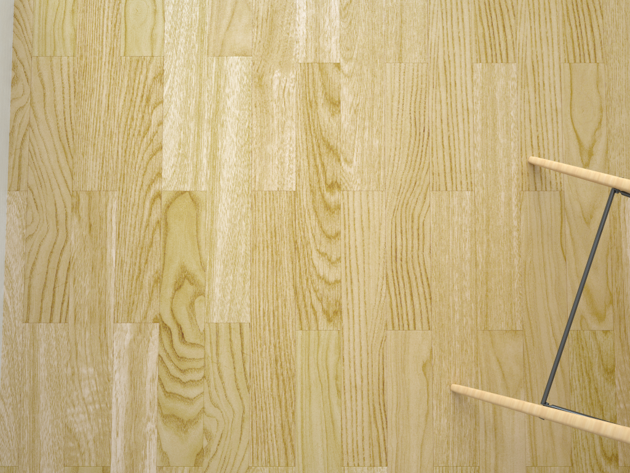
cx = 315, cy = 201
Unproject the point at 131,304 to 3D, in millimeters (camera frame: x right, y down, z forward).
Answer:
(-307, 172, 915)

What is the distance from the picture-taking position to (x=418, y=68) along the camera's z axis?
94cm

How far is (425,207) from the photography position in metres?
0.92

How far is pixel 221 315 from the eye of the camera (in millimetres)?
913

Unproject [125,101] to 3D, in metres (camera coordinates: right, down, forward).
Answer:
(-0.33, -0.17, 0.94)

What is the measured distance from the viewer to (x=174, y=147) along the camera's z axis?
93cm

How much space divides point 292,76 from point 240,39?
0.11 meters

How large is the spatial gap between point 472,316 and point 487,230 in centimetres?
15

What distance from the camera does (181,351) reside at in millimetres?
909

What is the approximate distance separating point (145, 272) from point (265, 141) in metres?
0.30

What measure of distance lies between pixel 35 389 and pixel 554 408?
31.5 inches

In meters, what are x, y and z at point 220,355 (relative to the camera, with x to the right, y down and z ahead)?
(-0.16, 0.26, 0.91)

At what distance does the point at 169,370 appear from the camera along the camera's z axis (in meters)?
0.91

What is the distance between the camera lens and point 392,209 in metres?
0.92

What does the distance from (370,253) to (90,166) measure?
50 centimetres

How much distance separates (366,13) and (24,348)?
2.67 ft

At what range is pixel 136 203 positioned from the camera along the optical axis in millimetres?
925

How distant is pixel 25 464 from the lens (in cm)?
90
